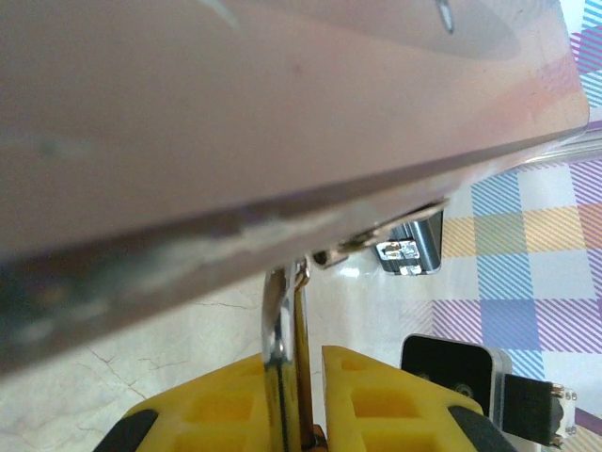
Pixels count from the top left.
(1) ok so pixel (499, 230) and pixel (316, 269), which one is further away from the camera in this shot
Tell me briefly.
Solution: My answer is pixel (499, 230).
(2) how far away is pixel (489, 288) from the camera in this shot
Use centimetres. Tell me briefly.
Solution: About 69 cm from the camera.
(3) Pixel (255, 284) and pixel (499, 230): distance in centimetres? Tell me briefly.
Solution: I get 66 cm.
(4) checking depth order, pixel (255, 284) or pixel (576, 234) nearer the camera? Tell me briefly.
Solution: Should be pixel (255, 284).
(5) How far does the camera sit from pixel (402, 421) in centimetres? Tell me briefly.
Solution: The depth is 6 cm.
(6) Pixel (500, 243) is how far from the camera in centimetres? Tell me briefly.
Solution: I'd say 72 cm.
(7) How long would a straight line from pixel (500, 243) to pixel (316, 269) be in centimetres? Tell me briefly.
Solution: They're about 58 cm apart.
